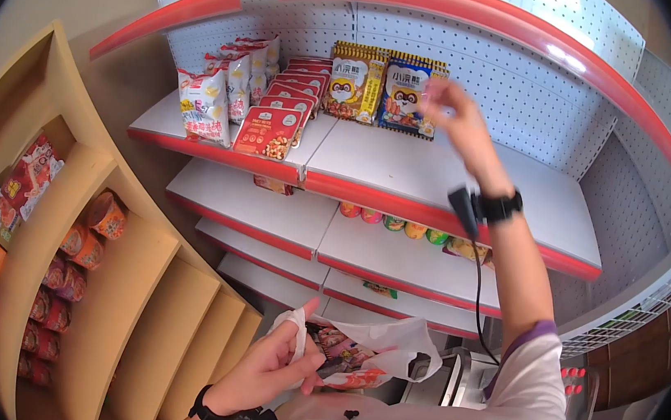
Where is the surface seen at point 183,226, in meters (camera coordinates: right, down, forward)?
(-0.721, 0.076, 1.039)

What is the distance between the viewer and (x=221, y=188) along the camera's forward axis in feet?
2.728

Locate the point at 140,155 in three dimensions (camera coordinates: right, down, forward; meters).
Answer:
(-0.766, -0.215, 0.756)

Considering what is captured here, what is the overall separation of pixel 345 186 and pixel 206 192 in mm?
629

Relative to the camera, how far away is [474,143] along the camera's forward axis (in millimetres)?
251

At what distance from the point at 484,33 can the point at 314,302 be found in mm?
570

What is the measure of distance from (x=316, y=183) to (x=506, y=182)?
0.304 meters

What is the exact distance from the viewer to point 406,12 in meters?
0.384

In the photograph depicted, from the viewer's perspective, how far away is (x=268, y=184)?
81.9 centimetres

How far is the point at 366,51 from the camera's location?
0.477 meters

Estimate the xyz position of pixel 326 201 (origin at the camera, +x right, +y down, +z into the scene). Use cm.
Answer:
(-2.9, -2.8, 80.5)

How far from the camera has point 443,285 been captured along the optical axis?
663 mm

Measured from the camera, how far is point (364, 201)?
424 millimetres

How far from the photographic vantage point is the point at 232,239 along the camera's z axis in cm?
103.3

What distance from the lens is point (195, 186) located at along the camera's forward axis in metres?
0.833

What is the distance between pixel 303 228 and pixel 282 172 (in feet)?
1.066

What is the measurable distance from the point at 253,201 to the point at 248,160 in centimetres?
36.2

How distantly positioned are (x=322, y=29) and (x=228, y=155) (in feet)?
1.192
